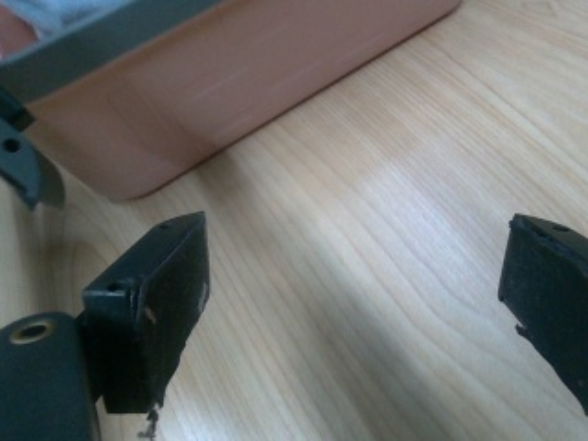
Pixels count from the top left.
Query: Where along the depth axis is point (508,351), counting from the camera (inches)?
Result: 5.2 in
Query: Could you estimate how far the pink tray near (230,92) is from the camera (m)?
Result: 0.189 m
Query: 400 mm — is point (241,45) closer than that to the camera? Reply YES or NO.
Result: YES
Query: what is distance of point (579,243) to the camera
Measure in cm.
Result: 7.4 cm
